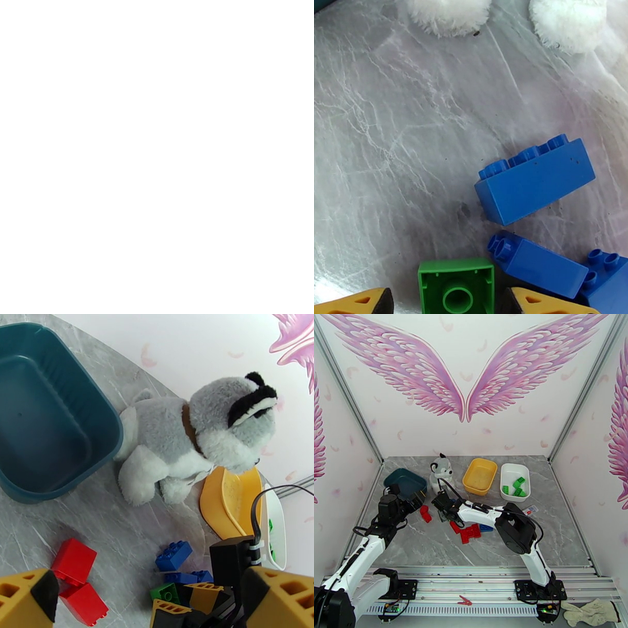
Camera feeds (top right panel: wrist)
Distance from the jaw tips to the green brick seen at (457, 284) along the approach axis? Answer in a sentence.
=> Ignoring sideways offset, the green brick seen at (457, 284) is ahead of the fingertips along the tool axis by 0.7 cm.
